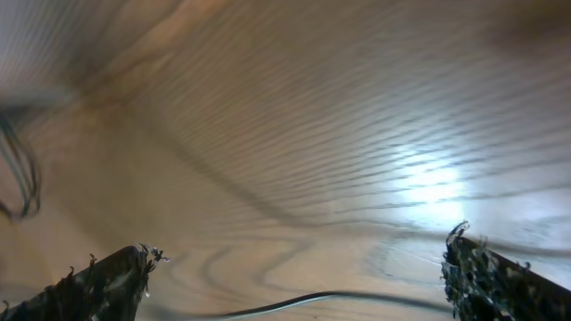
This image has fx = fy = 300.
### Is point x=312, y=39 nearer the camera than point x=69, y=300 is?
No

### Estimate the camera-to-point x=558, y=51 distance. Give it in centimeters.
~12 centimetres

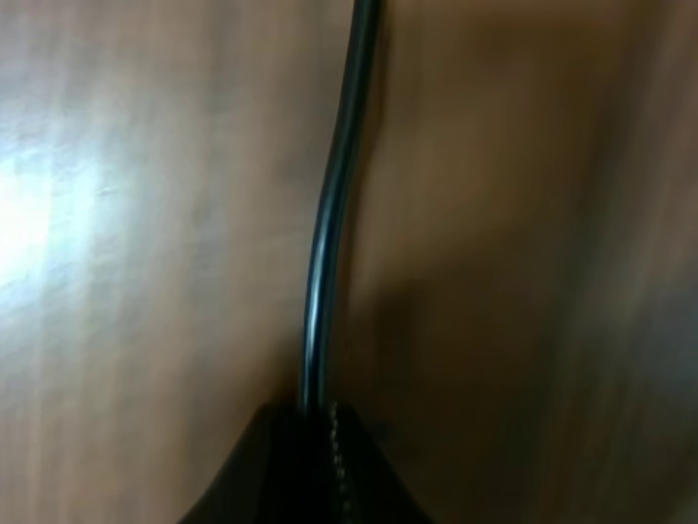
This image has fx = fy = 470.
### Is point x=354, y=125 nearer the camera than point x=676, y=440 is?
Yes

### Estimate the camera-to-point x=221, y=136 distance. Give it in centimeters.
~8 centimetres

